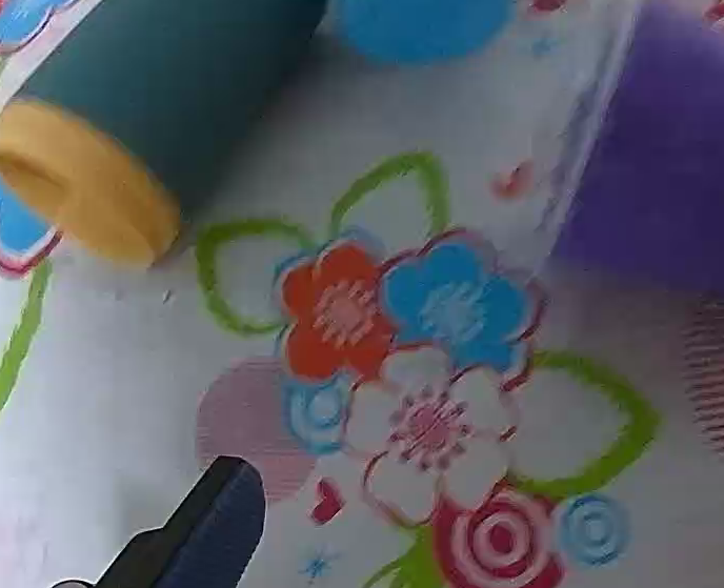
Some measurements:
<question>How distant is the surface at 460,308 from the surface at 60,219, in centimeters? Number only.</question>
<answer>12.1</answer>
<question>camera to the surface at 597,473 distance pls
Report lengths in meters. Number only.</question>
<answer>0.138</answer>
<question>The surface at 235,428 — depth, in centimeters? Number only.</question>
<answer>16.1</answer>
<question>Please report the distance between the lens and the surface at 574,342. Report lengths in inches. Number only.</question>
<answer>6.0</answer>
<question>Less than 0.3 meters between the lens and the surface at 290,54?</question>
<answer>yes</answer>
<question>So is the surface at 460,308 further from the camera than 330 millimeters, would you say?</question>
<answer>no</answer>
